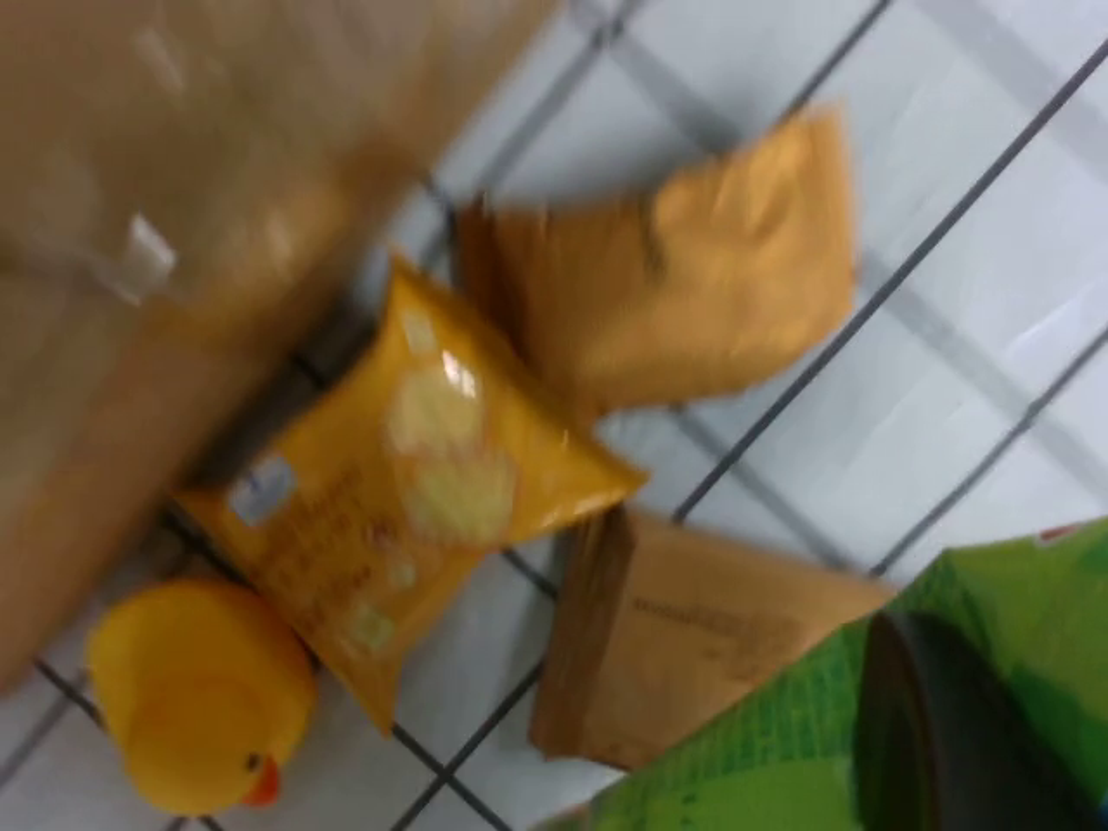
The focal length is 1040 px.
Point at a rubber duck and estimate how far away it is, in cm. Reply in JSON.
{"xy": [199, 721], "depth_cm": 22.1}
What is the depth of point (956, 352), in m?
0.233
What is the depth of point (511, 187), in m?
0.240
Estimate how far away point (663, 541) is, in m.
0.230
